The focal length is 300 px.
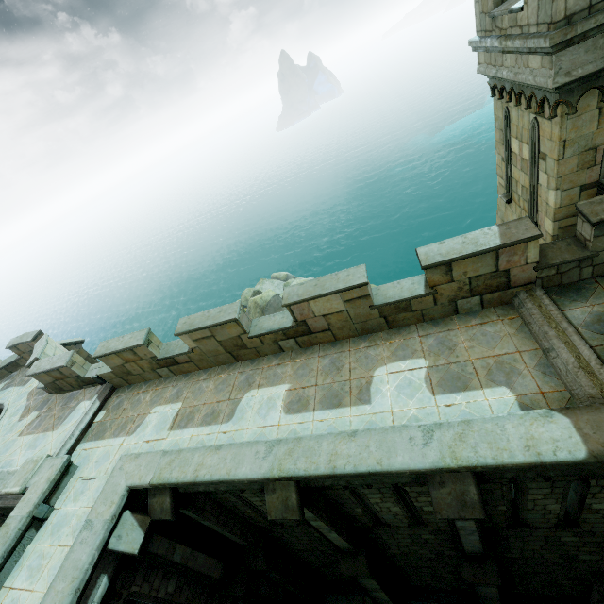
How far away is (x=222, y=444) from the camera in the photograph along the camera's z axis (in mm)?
6996

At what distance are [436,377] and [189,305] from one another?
67.9 m

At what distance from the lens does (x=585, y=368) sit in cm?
530

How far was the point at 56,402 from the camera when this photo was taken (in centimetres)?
1239

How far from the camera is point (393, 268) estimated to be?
54.8 metres

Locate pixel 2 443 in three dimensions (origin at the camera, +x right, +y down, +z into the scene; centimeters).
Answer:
(-1167, 549, 1176)

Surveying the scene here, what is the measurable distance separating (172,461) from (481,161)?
72845 millimetres

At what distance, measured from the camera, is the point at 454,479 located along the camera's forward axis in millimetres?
4973

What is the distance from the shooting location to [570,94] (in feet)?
18.2

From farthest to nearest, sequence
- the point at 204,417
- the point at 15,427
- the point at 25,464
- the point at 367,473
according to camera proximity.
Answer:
the point at 15,427
the point at 25,464
the point at 204,417
the point at 367,473

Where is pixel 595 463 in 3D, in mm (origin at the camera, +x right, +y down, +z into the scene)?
(4099, 2257, 4211)

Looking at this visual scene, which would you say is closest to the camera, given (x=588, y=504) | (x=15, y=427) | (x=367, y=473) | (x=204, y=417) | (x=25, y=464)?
(x=367, y=473)

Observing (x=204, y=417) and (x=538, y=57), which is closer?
(x=538, y=57)

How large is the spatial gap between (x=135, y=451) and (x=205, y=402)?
2395mm

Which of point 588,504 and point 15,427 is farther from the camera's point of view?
point 15,427

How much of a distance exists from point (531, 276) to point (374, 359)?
158 inches

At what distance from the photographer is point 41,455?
955cm

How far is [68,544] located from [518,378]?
435 inches

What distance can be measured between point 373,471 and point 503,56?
921 centimetres

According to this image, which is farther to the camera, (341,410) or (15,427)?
(15,427)

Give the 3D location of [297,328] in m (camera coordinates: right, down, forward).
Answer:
(-0.12, 0.77, 8.67)

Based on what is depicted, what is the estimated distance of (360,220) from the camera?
61.8m

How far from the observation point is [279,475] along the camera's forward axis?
19.3 ft
